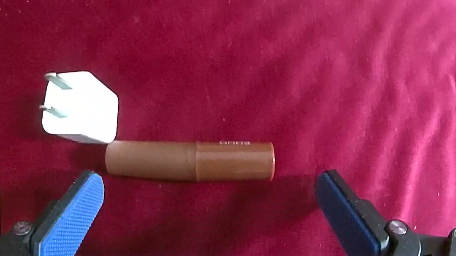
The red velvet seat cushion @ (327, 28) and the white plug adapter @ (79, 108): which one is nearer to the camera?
white plug adapter
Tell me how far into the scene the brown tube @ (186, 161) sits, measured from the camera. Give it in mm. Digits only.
104
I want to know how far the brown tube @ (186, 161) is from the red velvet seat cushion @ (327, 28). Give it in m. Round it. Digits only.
0.11
